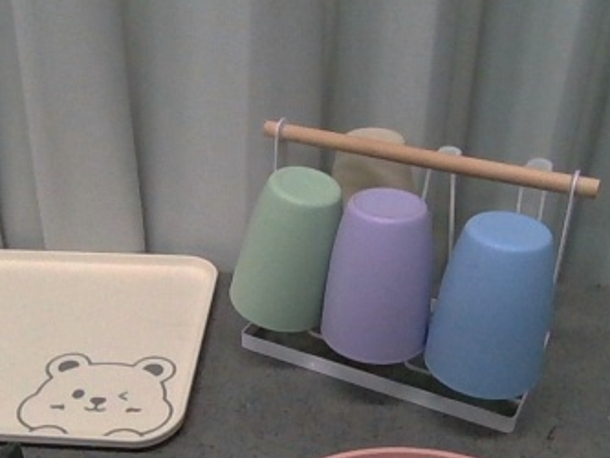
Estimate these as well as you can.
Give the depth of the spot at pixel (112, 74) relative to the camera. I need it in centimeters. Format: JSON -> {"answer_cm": 64.1}
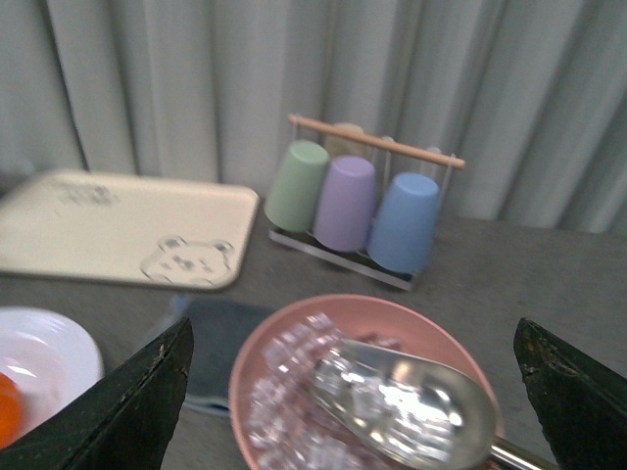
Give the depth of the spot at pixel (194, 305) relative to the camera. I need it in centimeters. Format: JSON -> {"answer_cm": 45.2}
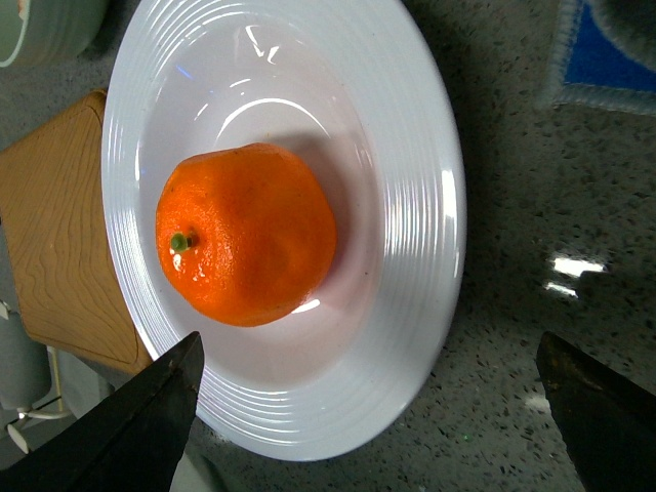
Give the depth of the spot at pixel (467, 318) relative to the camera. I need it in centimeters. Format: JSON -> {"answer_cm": 15.4}
